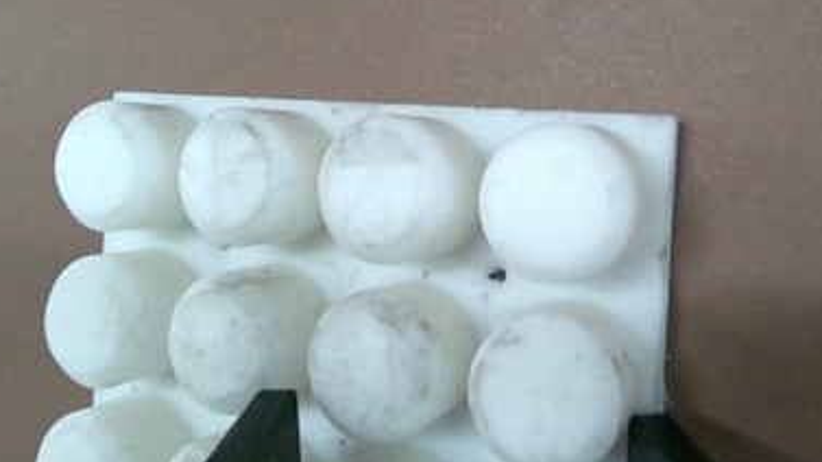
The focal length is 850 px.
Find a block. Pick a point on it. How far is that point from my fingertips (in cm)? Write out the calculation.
Where the fingertips would meet: at (473, 432), depth ~ 16.4 cm
Block: at (448, 273), depth ~ 16.0 cm
Ahead = object depth - fingertip depth = 16.0 - 16.4 = -0.4 cm
Right of the fingertips ~ -0.5 cm
Down from the fingertips ~ -3.2 cm
Straight-line distance = sqrt(ahead**2 + right**2 + down**2) = sqrt((-0.4)**2 + (-0.5)**2 + (-3.2)**2) = 3.3 cm
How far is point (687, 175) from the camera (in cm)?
15.7
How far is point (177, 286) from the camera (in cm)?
17.4
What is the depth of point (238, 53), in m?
0.191
